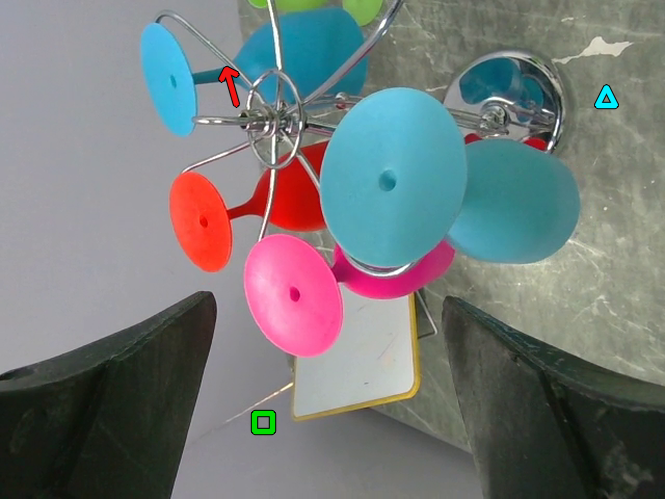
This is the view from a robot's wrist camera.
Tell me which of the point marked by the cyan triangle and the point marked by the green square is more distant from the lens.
point marked by the green square
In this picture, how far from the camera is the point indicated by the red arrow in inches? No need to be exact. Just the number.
12
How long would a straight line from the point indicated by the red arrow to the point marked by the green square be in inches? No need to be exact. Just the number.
26
